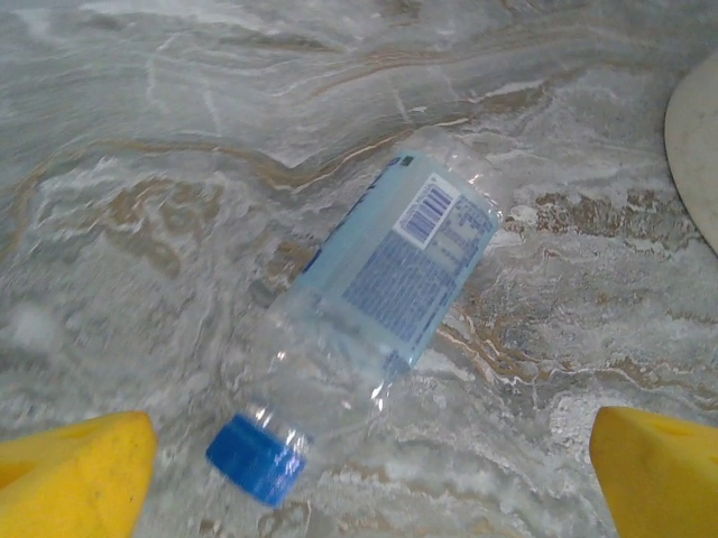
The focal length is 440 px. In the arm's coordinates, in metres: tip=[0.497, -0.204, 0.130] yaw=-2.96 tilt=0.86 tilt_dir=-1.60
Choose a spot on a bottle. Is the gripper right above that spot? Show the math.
Bottle: pixel (357, 318)
Spot straight below the gripper: (312, 441)
Gap right in the image ≈ 0.007 m
Gap up in the image ≈ 0.039 m
Image right, in the arm's axes = (cos(yaw), sin(yaw)) = (cos(-2.96), sin(-2.96)) = (-0.984, -0.181)
Image up, in the arm's axes = (-sin(yaw), cos(yaw)) = (0.181, -0.984)
Move = gap right × image right + gap up × image up = 0.007 × (-0.984, -0.181) + 0.039 × (0.181, -0.984) = (0.000, -0.040) m
New position = tip + move = (0.497, -0.204) + (0.000, -0.040) = (0.497, -0.244) m
Distance to move = √(0.000² + (-0.040)²) = 0.040 m
Lined up (within 0.02 m)? 0.040 ≥ 0.02, so no
